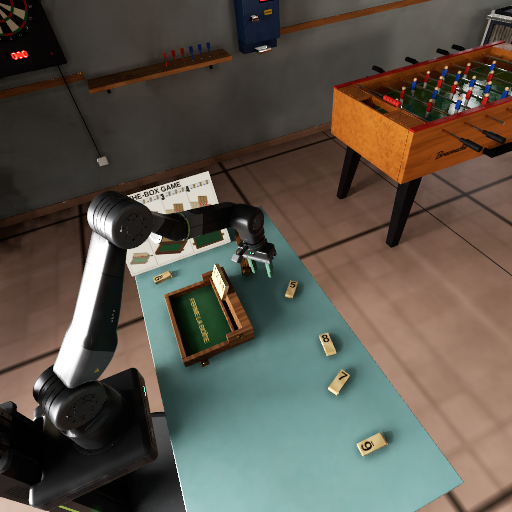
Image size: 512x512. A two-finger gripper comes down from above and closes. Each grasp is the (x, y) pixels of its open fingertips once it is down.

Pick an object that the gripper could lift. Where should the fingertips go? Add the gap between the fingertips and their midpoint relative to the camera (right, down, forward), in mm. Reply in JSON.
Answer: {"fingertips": [[283, 287], [299, 290]], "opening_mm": 56, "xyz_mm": [128, 120, 1232]}

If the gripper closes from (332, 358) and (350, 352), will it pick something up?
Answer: No

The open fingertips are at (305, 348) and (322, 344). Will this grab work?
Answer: No

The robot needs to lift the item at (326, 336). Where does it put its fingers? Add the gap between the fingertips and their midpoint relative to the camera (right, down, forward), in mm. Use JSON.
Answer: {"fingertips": [[319, 346], [336, 341]], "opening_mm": 56, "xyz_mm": [224, 276, 1068]}

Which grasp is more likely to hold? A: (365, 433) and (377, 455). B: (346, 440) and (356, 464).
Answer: A

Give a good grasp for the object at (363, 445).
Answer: [[365, 432], [378, 455]]

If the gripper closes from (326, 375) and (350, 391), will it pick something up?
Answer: Yes

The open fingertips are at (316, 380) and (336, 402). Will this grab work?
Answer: No

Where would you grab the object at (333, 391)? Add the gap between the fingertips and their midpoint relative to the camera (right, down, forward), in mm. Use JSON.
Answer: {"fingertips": [[330, 376], [348, 387]], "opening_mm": 56, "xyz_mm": [240, 362, 981]}

